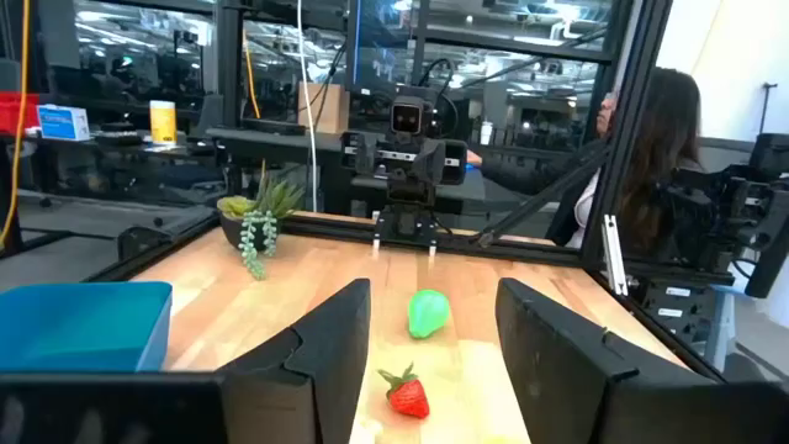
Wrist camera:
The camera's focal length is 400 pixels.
Q: Please say distance from gripper finger tip until the strawberry. In centimetres, please. Number only.
A: 26.3
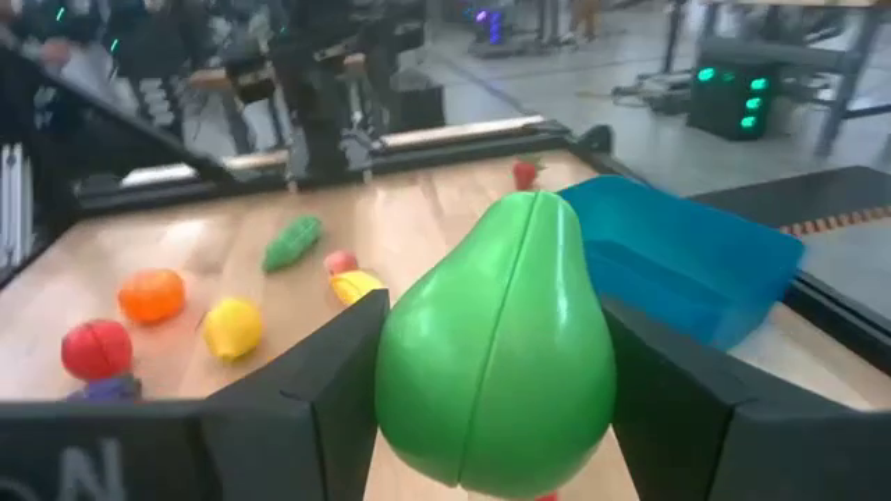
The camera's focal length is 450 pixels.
Q: Please say distance from gripper finger tip until the blue tupperware. In centimetres, please. Number only.
A: 36.0
